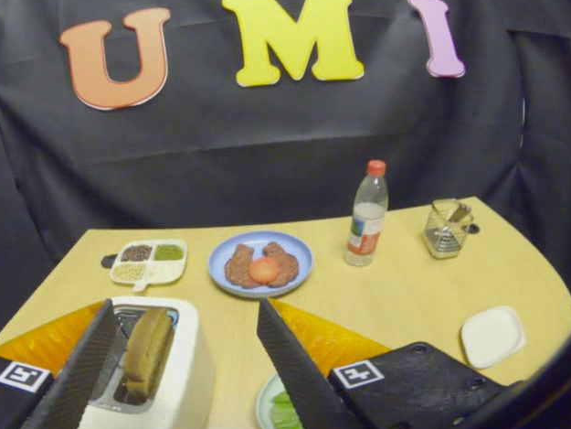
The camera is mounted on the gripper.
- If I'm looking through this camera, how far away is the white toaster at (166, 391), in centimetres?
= 18.4
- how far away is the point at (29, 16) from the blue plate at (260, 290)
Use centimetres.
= 104.2
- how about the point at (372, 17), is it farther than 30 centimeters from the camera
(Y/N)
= Y
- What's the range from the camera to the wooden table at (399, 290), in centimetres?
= 52.6
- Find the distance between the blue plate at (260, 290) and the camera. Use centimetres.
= 52.6
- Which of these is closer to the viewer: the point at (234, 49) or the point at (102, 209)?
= point at (234, 49)
